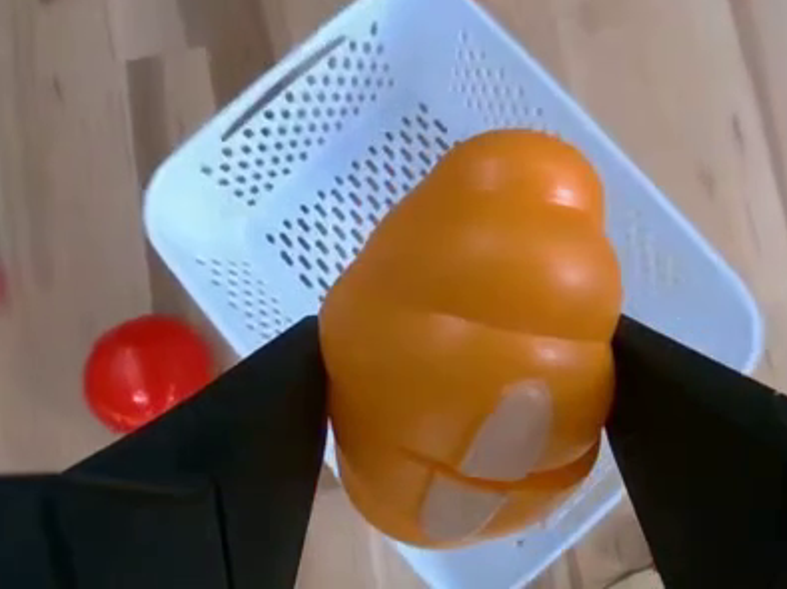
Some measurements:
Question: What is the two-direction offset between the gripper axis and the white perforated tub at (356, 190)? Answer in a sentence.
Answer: The alignment correction needed for the white perforated tub at (356, 190) in gripper coordinates is 3.7 cm left and 3.7 cm down.

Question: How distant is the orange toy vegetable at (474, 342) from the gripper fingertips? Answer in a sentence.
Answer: The orange toy vegetable at (474, 342) lies roughly 2.9 cm from the fingertips.

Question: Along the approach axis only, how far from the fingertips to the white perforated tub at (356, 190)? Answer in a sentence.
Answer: The gripper's remaining advance to be level with the white perforated tub at (356, 190) is 20.8 cm.

